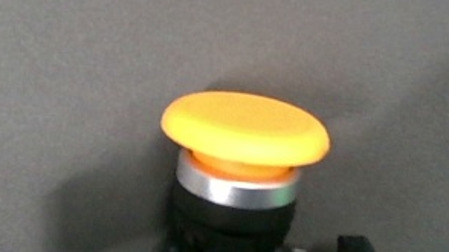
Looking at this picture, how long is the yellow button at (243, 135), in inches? It's 1.5 in long.
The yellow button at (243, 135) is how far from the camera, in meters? Its depth is about 0.130 m.
